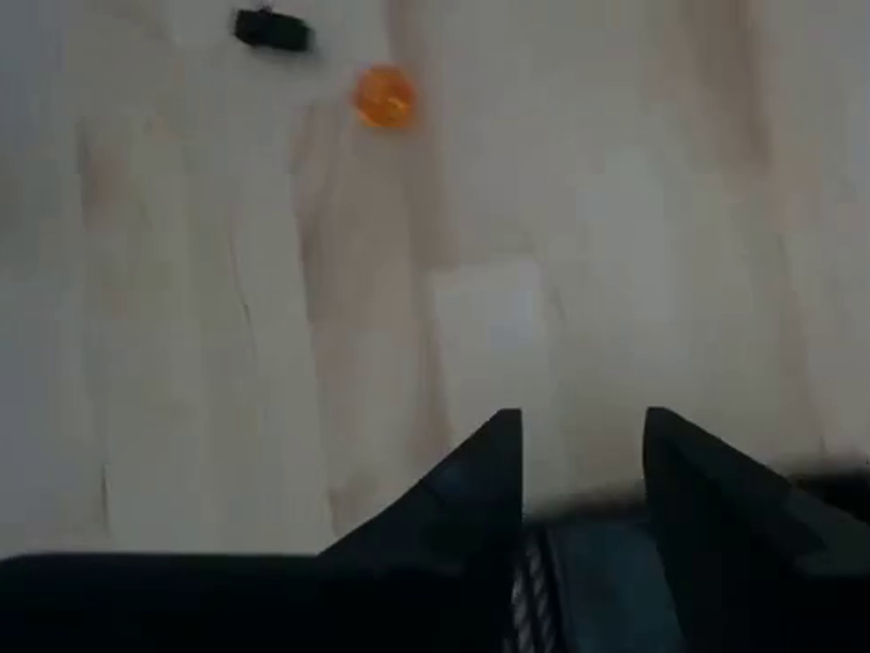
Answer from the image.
| move to the orange trinket at (x=385, y=97) in tool frame | 65 mm left, 60 mm up, 154 mm forward |
